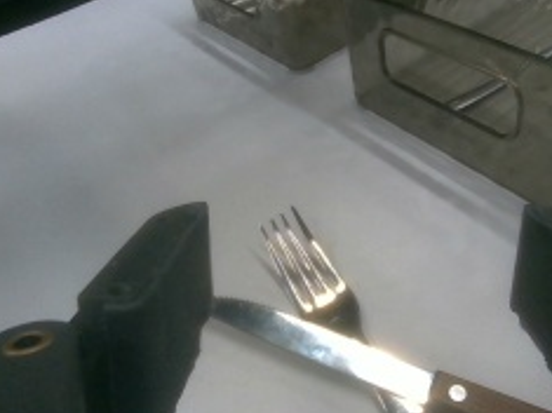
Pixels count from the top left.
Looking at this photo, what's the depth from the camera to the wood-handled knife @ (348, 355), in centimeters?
19.4 cm, roughly.
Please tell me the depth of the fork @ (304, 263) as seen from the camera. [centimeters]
The fork @ (304, 263) sits about 23.8 cm away.
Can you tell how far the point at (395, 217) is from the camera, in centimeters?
The camera is 24.5 cm from the point at (395, 217).
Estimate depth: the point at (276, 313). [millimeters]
Close to 212 mm.
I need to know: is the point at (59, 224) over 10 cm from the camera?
Yes.
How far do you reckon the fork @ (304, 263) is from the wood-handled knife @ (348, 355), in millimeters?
About 55 mm apart.
